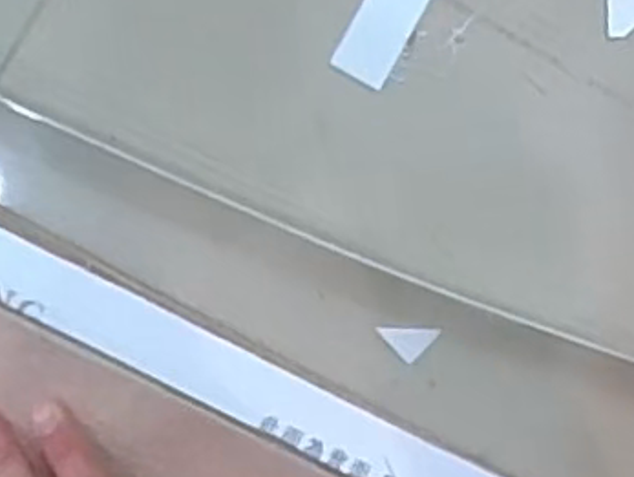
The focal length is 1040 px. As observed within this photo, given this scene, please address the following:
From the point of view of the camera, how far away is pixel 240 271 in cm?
46.9

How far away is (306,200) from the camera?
1.535 ft

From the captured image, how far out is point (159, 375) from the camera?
1.507 feet

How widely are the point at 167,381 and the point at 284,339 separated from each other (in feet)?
0.17

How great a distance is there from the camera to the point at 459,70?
46.8cm

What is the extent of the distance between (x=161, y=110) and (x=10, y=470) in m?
0.16

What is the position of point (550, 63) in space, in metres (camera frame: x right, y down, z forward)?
(0.107, -0.081, 0.467)

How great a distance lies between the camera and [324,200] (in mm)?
468

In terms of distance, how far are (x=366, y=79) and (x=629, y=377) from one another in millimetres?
184

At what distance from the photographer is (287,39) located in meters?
0.47

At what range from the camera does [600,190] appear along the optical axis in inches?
18.74

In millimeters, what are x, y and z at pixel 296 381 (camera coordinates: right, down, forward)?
(-8, 62, 467)

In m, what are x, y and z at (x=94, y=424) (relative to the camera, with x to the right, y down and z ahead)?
(-0.088, 0.074, 0.438)

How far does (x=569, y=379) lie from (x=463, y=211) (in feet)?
0.31

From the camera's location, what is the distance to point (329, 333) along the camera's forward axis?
471 mm

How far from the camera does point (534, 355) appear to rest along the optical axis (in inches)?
18.85

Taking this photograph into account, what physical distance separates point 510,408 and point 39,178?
23.4 centimetres

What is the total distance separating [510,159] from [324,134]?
0.283ft
